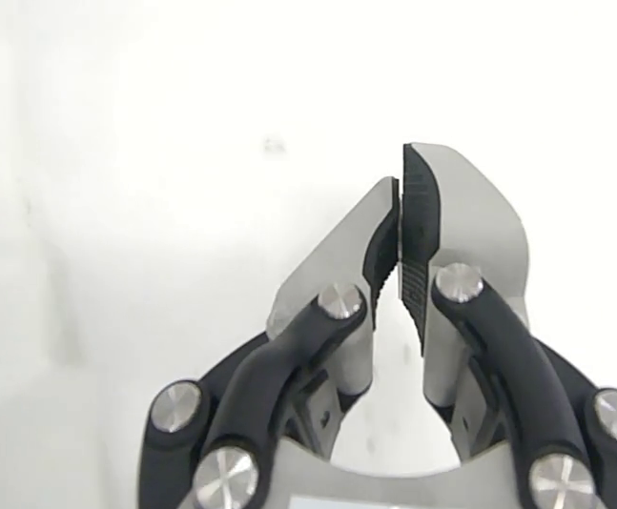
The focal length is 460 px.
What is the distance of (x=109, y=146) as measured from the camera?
0.548ft

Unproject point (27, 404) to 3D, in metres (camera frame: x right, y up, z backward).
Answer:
(-0.091, -0.048, -0.166)

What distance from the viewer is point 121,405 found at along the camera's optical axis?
169mm

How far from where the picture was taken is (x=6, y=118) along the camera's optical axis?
0.537 feet

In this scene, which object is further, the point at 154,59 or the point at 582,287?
the point at 582,287

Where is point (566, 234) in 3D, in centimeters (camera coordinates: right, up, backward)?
(11.4, 0.8, -18.8)

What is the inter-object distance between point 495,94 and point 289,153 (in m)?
0.095

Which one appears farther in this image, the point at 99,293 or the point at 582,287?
the point at 582,287

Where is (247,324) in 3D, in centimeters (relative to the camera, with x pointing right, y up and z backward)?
(-2.1, -2.4, -17.3)

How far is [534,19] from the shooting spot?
0.610ft

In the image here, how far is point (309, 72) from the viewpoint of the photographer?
174 millimetres

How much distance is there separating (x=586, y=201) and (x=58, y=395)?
22.0 centimetres

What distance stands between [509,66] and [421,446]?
0.537 feet

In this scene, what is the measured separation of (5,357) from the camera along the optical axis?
0.165 m

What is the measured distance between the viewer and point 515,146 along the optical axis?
0.606ft

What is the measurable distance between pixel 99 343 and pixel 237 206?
6.5 cm

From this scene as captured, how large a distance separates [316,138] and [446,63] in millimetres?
68

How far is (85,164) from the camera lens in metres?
0.166

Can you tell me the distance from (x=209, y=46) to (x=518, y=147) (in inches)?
5.36

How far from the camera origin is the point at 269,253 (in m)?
0.174
